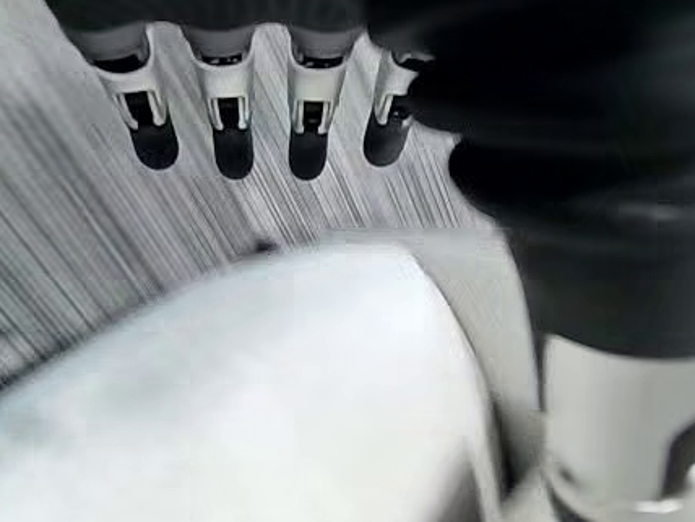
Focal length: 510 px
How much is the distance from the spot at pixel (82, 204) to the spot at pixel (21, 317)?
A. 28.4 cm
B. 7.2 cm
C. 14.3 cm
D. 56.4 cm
C
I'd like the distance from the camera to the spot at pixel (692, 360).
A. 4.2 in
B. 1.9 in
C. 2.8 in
C
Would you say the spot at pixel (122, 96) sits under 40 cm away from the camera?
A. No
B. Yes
B
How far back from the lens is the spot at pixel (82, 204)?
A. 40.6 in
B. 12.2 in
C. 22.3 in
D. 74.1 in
C
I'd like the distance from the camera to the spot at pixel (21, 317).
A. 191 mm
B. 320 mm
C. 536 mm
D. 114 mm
C
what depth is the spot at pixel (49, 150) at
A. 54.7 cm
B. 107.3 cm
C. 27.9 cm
A
